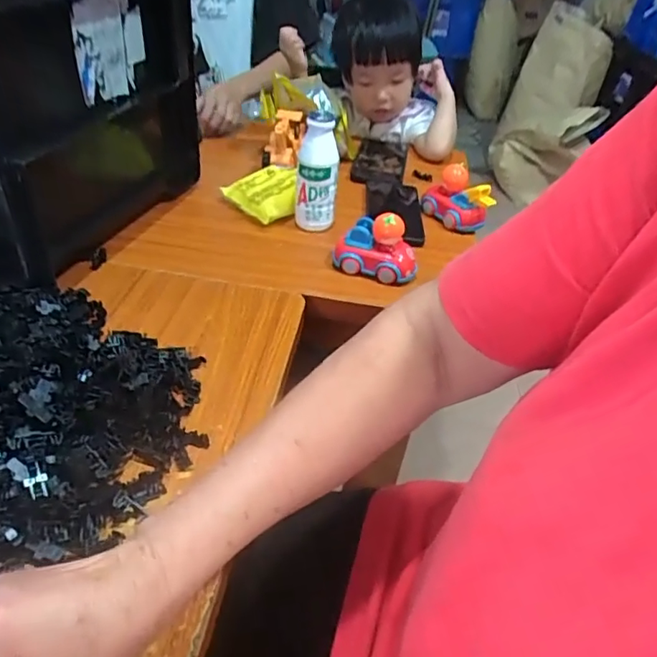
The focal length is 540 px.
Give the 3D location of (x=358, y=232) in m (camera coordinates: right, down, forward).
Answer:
(0.035, -0.112, 0.623)

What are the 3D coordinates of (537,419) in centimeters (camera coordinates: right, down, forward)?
(10.1, 4.4, 25.9)

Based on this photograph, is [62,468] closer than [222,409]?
Yes

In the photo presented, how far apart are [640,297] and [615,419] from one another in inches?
2.07

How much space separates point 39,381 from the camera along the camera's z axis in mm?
402

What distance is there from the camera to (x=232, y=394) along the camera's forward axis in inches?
18.77

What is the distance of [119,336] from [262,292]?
163 mm

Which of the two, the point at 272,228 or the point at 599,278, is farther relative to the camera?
the point at 272,228

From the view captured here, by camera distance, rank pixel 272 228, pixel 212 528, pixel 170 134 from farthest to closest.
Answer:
pixel 170 134
pixel 272 228
pixel 212 528

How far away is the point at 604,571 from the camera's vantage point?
200 millimetres

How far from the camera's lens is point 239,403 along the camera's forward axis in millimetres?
469

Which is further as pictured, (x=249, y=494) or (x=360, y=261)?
(x=360, y=261)

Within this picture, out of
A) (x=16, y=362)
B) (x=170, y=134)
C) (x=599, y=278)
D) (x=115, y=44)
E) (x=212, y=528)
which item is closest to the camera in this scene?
(x=599, y=278)

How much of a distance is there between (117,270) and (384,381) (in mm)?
385

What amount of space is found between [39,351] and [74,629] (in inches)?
9.38

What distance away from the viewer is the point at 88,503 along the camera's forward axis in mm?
369

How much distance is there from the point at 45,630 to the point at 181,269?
1.392 ft

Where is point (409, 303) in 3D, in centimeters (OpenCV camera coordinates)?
(5.4, -1.7, 36.0)

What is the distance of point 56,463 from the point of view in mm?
374

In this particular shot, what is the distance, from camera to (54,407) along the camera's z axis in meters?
0.40

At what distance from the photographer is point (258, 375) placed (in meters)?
0.50

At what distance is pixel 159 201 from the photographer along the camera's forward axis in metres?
0.74

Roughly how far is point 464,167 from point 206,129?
449 mm
